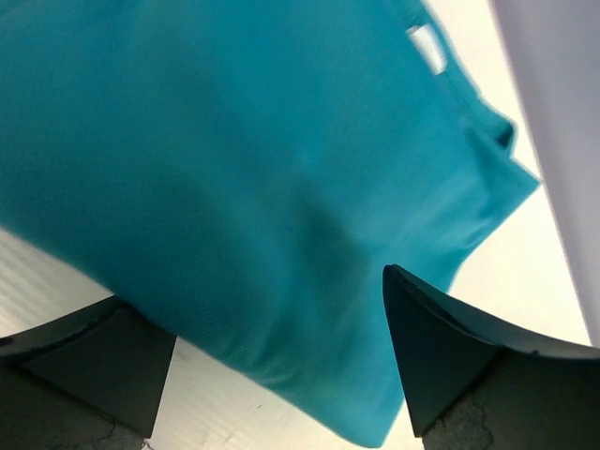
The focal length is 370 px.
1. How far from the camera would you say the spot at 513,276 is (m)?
Roughly 0.276m
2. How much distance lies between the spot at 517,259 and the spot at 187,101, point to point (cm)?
Roughly 25.4cm
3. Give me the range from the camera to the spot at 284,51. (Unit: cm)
Roughly 15.8cm
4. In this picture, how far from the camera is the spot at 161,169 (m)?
Roughly 0.141m
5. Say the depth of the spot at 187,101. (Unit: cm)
Roughly 14.2cm
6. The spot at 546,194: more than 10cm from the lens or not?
Yes
